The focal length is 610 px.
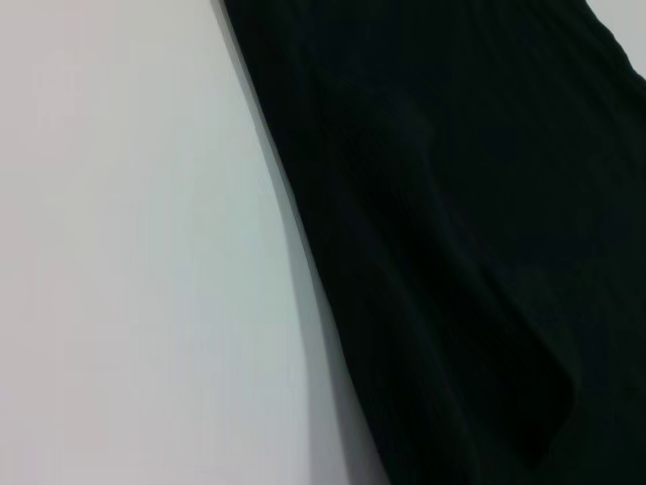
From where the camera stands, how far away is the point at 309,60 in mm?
351

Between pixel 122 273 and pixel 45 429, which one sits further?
pixel 122 273

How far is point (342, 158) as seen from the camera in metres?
0.312

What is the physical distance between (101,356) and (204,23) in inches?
8.05

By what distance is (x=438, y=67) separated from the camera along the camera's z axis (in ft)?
1.432

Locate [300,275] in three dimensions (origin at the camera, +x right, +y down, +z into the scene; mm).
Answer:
(-7, 12, 261)

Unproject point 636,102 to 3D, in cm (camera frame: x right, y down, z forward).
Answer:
(29.9, -13.4, 58.0)

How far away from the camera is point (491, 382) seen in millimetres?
280

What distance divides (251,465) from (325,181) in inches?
5.72

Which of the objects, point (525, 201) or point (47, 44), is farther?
point (525, 201)

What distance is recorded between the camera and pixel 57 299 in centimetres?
20.3

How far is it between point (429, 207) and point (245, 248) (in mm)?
101

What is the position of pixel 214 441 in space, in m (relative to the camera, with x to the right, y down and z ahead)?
(-0.033, 0.063, 0.200)

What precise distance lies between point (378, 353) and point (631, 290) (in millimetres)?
215

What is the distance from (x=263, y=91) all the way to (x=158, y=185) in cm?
9.5

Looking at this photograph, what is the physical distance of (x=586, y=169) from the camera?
0.453 meters

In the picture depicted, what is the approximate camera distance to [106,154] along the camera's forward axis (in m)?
0.250

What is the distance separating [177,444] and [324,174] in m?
0.154

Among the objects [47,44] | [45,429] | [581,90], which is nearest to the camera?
[45,429]

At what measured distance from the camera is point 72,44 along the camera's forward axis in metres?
0.276

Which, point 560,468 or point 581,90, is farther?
point 581,90

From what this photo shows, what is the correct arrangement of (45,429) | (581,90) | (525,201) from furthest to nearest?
1. (581,90)
2. (525,201)
3. (45,429)

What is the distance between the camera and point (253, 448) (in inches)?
8.07
